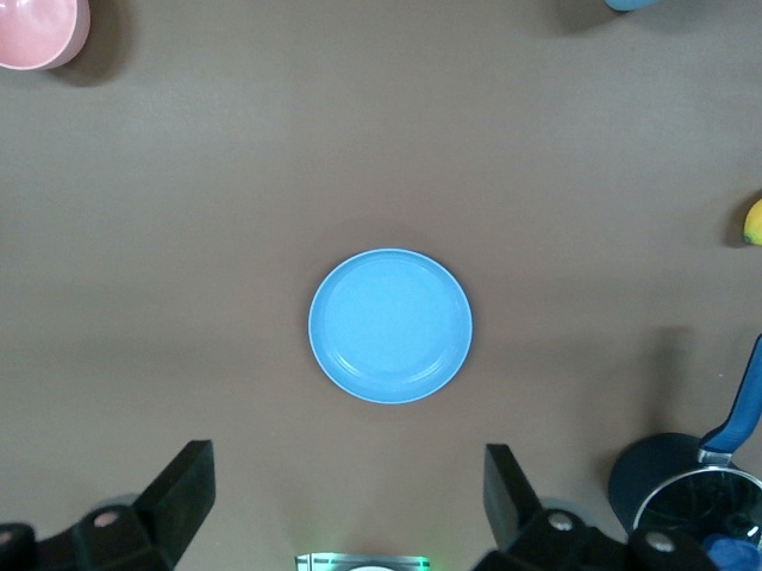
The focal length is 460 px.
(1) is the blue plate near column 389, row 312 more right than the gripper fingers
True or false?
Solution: true
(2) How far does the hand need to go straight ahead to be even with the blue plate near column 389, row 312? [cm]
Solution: 41 centimetres
